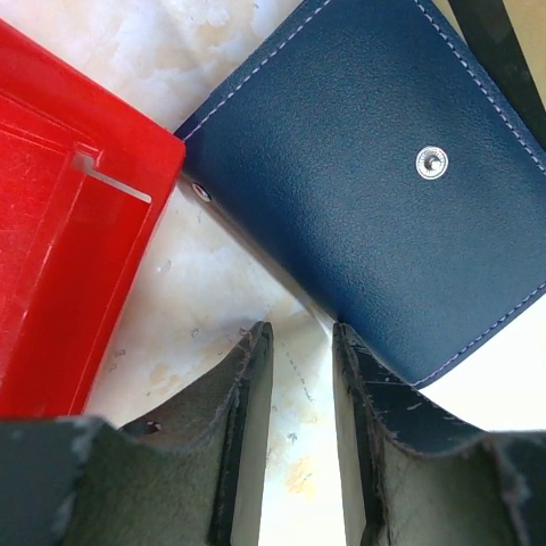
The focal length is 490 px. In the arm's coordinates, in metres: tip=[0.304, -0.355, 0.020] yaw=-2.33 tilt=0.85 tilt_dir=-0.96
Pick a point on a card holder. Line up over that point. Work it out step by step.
Card holder: pixel (367, 159)
Spot straight below the gripper: (294, 332)
Error right in the picture ≈ 0.015 m
Error up in the picture ≈ 0.051 m
Picture right, in the arm's axes = (cos(yaw), sin(yaw)) = (cos(-2.33), sin(-2.33)) = (-0.688, -0.725)
Picture up, in the arm's axes = (-sin(yaw), cos(yaw)) = (0.725, -0.688)
Move = error right × picture right + error up × picture up = 0.015 × (-0.688, -0.725) + 0.051 × (0.725, -0.688) = (0.027, -0.046) m
Goal = tip + move = (0.304, -0.355) + (0.027, -0.046) = (0.331, -0.401) m
Length of the move = √(0.027² + (-0.046)²) = 0.053 m
Lined up already (within 0.02 m)? 0.053 ≥ 0.02, so no
